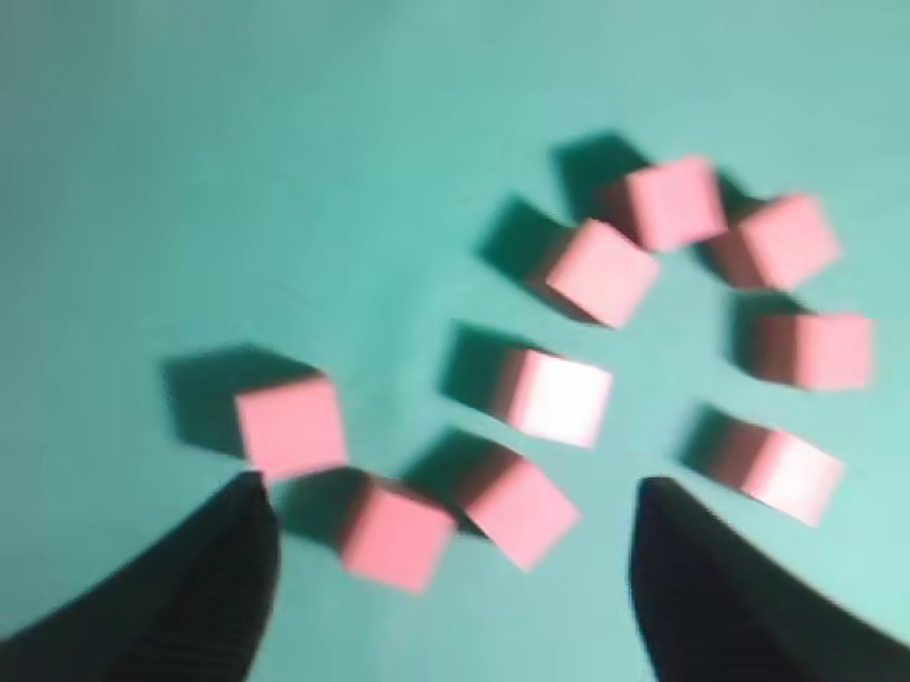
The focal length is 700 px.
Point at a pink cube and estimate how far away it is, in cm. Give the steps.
Location: (782, 242)
Edge pixels: (756, 211), (795, 286)
Apparent size = √((795 - 756)² + (286 - 211)²) = 85 px
True size ≈ 3.6 cm
Depth = focal length × true size / apparent size = 700 × 3.6 / 85 = 29.6 cm
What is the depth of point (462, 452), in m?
0.296
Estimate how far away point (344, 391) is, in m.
0.280
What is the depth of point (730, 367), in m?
0.334
